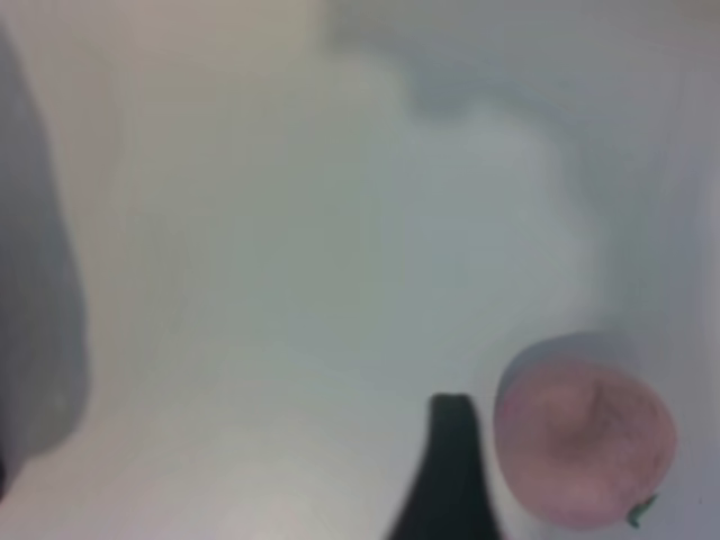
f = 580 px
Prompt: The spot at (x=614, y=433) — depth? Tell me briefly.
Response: From where the picture was taken, the spot at (x=614, y=433) is about 224 millimeters away.

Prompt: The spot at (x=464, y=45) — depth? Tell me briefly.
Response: From where the picture was taken, the spot at (x=464, y=45) is about 263 millimeters away.

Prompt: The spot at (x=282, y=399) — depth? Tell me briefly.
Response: From where the picture was taken, the spot at (x=282, y=399) is about 256 millimeters away.

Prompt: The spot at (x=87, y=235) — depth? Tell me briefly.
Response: From where the picture was taken, the spot at (x=87, y=235) is about 260 millimeters away.

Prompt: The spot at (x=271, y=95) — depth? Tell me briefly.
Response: From where the picture was taken, the spot at (x=271, y=95) is about 262 millimeters away.

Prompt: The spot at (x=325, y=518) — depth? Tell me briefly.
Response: From where the picture was taken, the spot at (x=325, y=518) is about 254 millimeters away.

